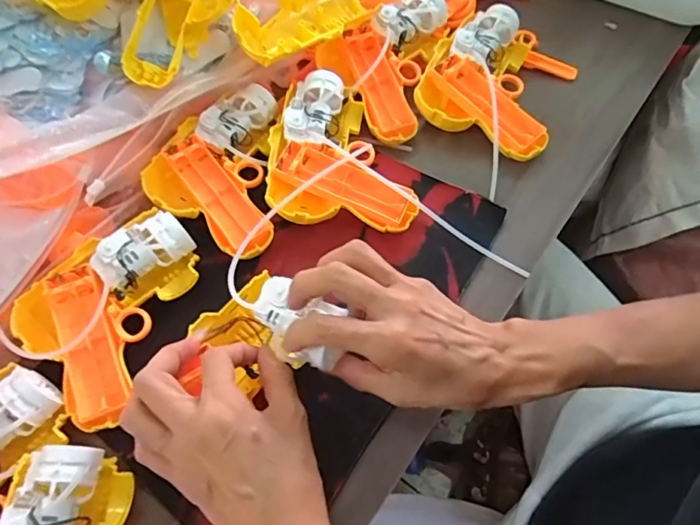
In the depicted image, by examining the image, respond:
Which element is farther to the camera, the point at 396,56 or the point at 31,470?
the point at 396,56

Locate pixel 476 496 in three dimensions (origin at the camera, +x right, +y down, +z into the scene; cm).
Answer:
(12.8, 23.5, 49.9)

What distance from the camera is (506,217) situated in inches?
15.98

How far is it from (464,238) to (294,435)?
0.662 ft

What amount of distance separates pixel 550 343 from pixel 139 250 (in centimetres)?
29.2

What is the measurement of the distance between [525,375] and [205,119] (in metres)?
0.324

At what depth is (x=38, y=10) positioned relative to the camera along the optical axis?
385mm

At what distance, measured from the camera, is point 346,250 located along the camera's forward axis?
302 millimetres

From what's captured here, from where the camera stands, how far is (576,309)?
50.5 centimetres

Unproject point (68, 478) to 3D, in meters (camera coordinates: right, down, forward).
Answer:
(-0.166, 0.127, 0.291)

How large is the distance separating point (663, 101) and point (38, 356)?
1.989 feet

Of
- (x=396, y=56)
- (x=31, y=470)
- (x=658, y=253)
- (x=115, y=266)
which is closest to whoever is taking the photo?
(x=31, y=470)

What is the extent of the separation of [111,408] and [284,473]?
144 millimetres

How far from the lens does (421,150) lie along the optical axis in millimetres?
444

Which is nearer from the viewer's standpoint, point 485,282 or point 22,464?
point 22,464

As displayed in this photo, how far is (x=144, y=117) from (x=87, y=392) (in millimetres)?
212

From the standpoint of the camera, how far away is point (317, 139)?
41.1cm

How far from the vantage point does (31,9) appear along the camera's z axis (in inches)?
15.16

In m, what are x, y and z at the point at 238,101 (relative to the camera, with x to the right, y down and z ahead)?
(-0.097, -0.141, 0.434)

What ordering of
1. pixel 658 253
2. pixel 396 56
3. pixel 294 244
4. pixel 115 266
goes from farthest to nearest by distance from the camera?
1. pixel 658 253
2. pixel 396 56
3. pixel 294 244
4. pixel 115 266

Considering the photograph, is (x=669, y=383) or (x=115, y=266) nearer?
(x=669, y=383)

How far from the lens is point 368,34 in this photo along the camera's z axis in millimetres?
456

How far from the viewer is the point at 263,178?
410 millimetres
